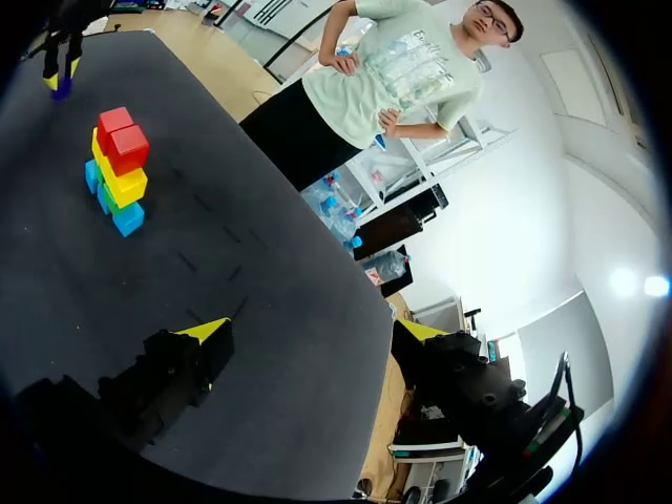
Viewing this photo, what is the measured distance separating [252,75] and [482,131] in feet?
8.933

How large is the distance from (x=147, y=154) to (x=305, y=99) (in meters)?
0.493

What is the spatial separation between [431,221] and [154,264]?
2.099 meters

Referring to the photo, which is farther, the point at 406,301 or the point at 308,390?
the point at 406,301

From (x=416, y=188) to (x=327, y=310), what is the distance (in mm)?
1259

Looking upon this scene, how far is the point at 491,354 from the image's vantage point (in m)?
1.828

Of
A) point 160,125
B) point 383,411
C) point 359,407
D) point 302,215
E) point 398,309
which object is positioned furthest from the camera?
point 398,309

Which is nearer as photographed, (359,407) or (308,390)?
(308,390)

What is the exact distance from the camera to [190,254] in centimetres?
24.7

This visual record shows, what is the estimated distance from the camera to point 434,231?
6.300ft

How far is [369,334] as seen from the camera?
46.0 cm

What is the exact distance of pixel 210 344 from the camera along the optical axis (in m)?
0.076

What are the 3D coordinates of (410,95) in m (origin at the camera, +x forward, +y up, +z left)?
(0.518, 0.450, -0.268)

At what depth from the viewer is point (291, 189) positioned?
0.468 meters

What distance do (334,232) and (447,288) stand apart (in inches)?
64.78

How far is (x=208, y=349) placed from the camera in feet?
0.242

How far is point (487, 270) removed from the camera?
1836mm

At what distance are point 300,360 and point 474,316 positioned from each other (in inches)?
96.50

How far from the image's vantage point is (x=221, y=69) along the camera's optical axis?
5.651 feet

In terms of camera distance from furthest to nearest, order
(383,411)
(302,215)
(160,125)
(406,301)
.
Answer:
1. (406,301)
2. (383,411)
3. (302,215)
4. (160,125)

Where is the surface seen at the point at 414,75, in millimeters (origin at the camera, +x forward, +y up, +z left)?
(464, 494, -272)

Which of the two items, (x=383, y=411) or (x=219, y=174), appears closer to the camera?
(x=219, y=174)

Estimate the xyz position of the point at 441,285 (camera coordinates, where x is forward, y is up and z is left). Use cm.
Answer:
(213.8, -44.3, -131.2)
